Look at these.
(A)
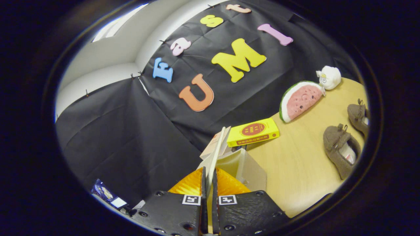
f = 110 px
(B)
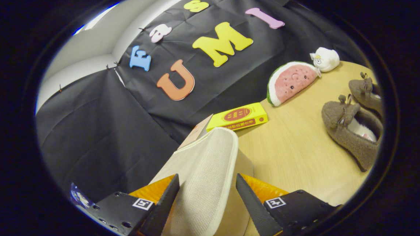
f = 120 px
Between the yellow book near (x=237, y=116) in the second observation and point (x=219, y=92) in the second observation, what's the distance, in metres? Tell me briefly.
Straight line: 0.390 m.

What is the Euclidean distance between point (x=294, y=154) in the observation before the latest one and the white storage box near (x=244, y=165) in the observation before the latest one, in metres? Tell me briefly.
Around 0.219 m.

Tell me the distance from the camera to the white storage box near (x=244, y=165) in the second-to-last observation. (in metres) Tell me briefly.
0.208 m or so.

